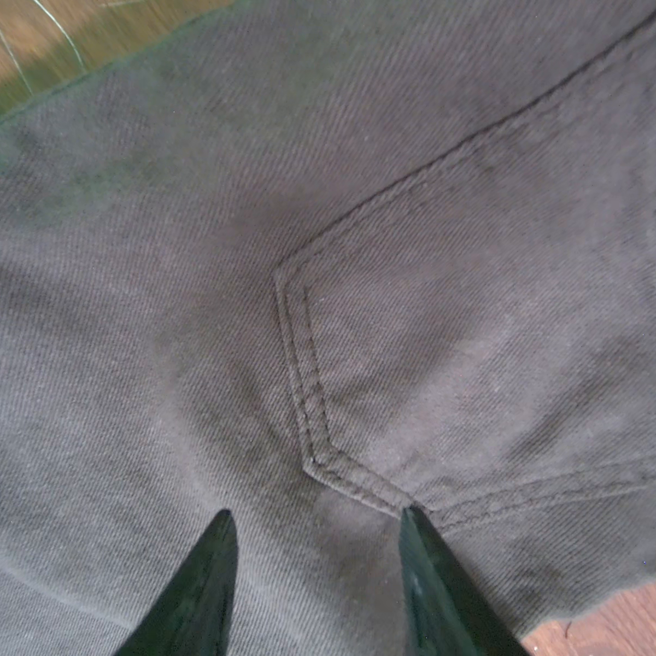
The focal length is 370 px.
How much more must the gripper move forward for its fingers to be level with the back pocket @ (526, 340)?
Approximately 4.4 centimetres.
Which way should the end effector shift to line up with the back pocket @ (526, 340), left or right?
It's right for the back pocket @ (526, 340).
As viewed from the wrist camera, by how much is the back pocket @ (526, 340) above or below the gripper's line?
Jog 3.0 centimetres up.
